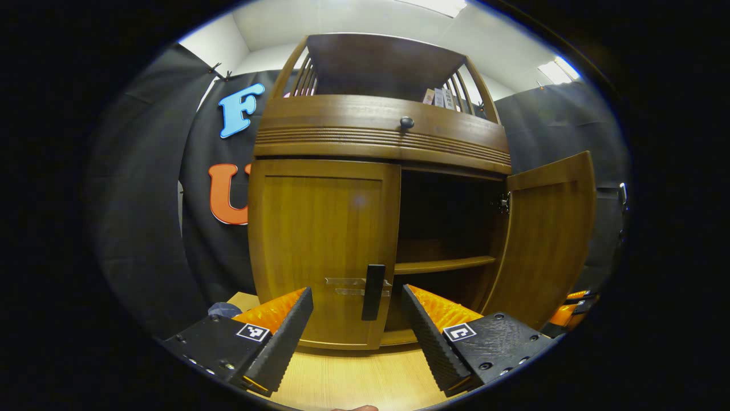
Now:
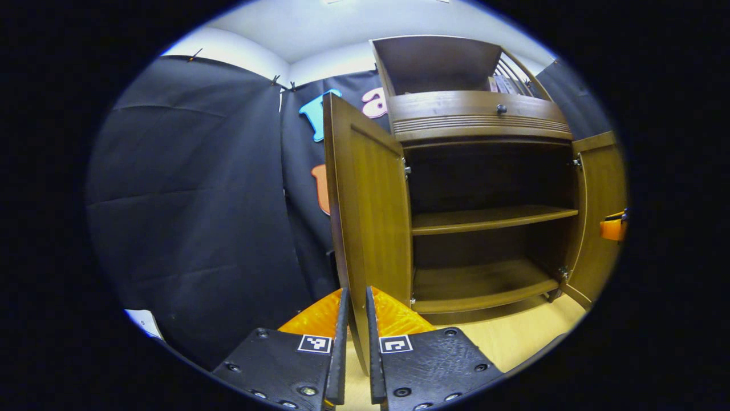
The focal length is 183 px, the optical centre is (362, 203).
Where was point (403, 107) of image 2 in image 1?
[282, 112]
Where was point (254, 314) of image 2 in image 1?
[158, 309]
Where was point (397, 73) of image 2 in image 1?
[324, 74]
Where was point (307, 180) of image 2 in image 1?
[202, 178]
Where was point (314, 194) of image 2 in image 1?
[206, 194]
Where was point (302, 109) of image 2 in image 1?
[222, 101]
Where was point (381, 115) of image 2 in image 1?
hidden
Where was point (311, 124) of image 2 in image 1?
[223, 118]
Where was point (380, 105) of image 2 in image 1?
hidden
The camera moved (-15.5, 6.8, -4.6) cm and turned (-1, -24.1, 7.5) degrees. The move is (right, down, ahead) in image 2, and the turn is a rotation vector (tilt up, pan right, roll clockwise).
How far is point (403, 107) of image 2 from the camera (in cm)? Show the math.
Same point in image 1: (282, 112)
Lens distortion: too large to triangulate
Depth ≈ 37.4 cm
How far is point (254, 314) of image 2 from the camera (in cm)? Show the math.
Same point in image 1: (158, 309)
Lens distortion: too large to triangulate
Depth ≈ 52.1 cm
